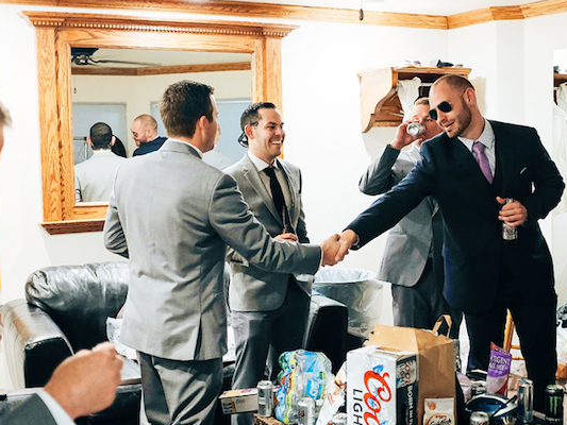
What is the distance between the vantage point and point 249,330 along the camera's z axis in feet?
9.87

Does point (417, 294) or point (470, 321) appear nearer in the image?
point (470, 321)

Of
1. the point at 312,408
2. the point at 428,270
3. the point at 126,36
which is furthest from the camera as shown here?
the point at 126,36

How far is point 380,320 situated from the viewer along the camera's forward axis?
5114 millimetres

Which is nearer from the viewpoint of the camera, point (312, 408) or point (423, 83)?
point (312, 408)

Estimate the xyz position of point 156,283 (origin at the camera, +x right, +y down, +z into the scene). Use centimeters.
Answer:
(-40, 22, 229)

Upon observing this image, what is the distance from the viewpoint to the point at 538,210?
2.62m

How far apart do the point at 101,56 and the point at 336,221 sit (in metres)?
1.90

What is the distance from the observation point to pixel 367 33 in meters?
5.06

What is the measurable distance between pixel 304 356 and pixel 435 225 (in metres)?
1.21

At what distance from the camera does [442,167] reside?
2719 millimetres

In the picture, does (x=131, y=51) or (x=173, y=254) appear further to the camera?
(x=131, y=51)

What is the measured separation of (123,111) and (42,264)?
1026 millimetres

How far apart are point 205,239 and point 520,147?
1259mm

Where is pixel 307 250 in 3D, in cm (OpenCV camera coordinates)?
(9, 13, 255)

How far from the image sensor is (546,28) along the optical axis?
188 inches

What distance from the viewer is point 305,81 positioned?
4.90 m

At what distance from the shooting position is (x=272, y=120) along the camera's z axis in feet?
10.4

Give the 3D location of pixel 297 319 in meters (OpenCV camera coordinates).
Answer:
(0.06, 0.46, 3.11)

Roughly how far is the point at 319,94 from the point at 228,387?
2.30 metres

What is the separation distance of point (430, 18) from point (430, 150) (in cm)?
276

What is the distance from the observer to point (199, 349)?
227cm

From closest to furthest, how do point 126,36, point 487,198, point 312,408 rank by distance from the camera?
point 312,408 → point 487,198 → point 126,36
